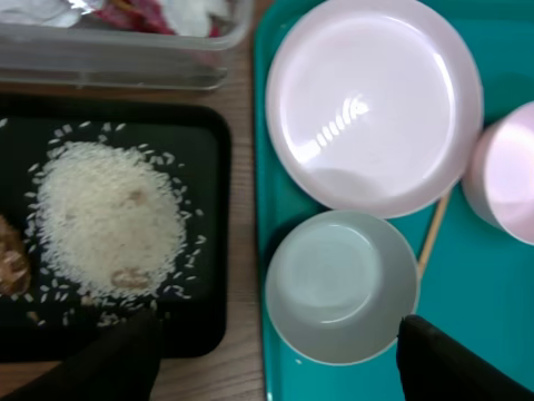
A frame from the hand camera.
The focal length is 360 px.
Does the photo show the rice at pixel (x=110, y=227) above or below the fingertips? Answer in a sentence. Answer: The rice at pixel (x=110, y=227) appears above the fingertips in the photo.
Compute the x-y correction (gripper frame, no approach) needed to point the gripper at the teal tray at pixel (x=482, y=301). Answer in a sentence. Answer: To center the teal tray at pixel (x=482, y=301) on the tool axis, the gripper moves 19.2 cm right and 16.5 cm down.
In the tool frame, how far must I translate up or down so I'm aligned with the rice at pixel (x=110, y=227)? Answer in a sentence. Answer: The TCP, moving up or down in the tool frame to center on the rice at pixel (x=110, y=227), needs to go 7.1 cm down.
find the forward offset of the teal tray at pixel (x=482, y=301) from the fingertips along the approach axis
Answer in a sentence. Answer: In the gripper's forward direction, the gap from the tips to the teal tray measures 19.6 cm.
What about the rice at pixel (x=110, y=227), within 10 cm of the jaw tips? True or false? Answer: false
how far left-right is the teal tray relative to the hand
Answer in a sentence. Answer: For the fingers to line up with the teal tray, the hand should shift 19.2 cm right.
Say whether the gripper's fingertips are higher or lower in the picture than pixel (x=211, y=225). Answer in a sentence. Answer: The gripper's fingertips are lower in the picture.
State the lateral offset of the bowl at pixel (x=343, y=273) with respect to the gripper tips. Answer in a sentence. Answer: In the left-right direction, the bowl at pixel (x=343, y=273) is displaced from the claw by 5.4 cm right.
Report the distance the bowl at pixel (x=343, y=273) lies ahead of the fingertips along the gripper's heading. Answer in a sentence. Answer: Looking down the gripper's axis, the fingertips are behind the bowl at pixel (x=343, y=273) by 18.5 cm.
